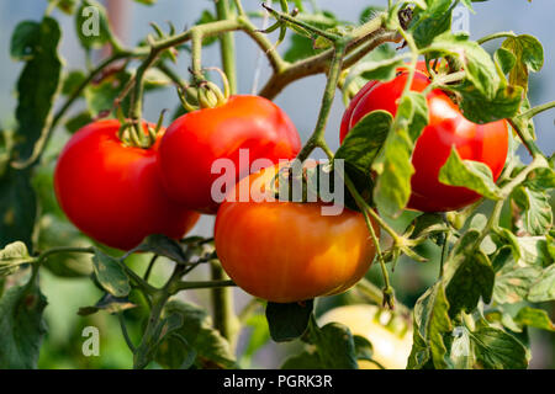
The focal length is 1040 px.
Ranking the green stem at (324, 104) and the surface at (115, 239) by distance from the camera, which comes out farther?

The surface at (115, 239) is further away.

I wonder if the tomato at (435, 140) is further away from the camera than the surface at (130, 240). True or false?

false

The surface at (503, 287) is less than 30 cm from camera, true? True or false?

false

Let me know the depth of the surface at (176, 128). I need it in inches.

19.8 in or so.

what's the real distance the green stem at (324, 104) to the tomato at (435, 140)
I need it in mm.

I get 52 mm.

